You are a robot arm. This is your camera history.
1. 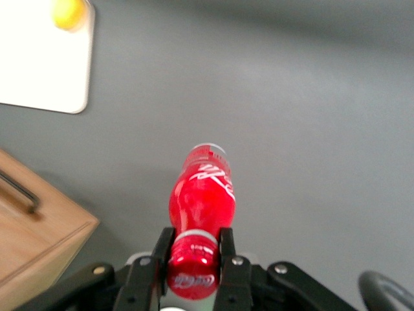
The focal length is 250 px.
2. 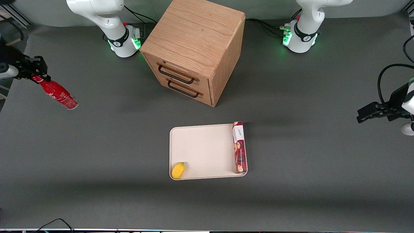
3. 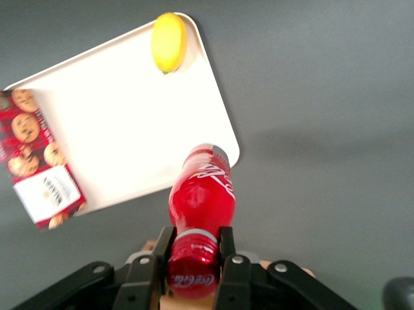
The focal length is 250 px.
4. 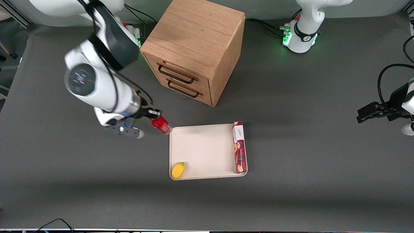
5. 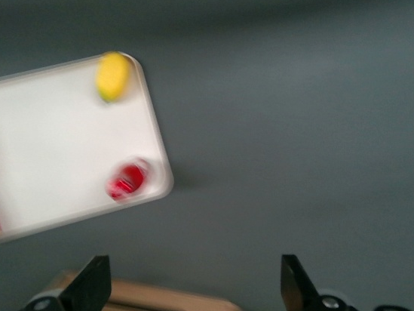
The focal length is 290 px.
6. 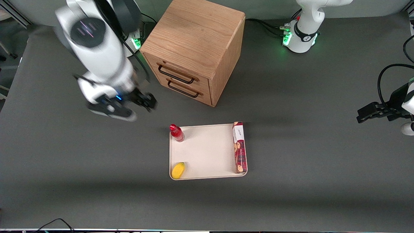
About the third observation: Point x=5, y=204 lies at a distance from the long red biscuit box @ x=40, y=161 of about 17.8 centimeters.
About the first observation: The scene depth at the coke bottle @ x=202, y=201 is 14.9 centimeters.
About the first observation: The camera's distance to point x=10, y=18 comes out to 56.2 centimeters.
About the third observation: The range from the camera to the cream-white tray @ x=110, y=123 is 42.2 centimeters.
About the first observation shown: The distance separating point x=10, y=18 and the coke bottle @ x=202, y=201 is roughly 69.7 centimeters.
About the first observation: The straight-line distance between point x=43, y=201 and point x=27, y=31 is 38.7 centimeters.
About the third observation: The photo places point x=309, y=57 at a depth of 35.6 centimeters.
